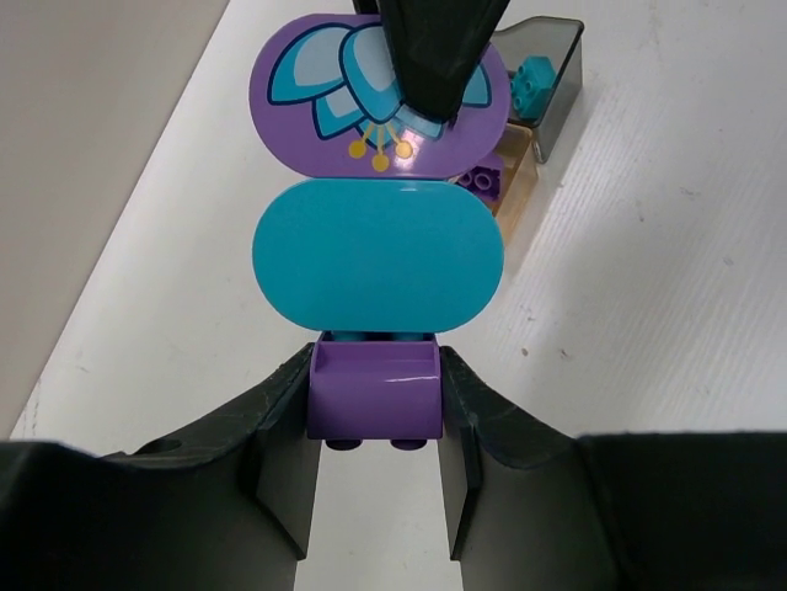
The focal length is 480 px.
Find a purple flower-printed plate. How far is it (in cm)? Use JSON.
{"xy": [332, 116], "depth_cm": 10.9}
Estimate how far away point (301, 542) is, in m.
0.11
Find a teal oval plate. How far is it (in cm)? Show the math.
Pixel: (353, 255)
Edge pixels: (252, 253), (502, 258)
Span in the image = √((502 - 252)² + (258 - 253)²) = 250 px
Real span ≈ 6.0 cm
Distance from the camera = focal length × real span / span in the image = 480 × 6.0 / 250 = 11.5 cm
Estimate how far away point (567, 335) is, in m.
0.34
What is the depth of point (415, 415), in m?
0.11
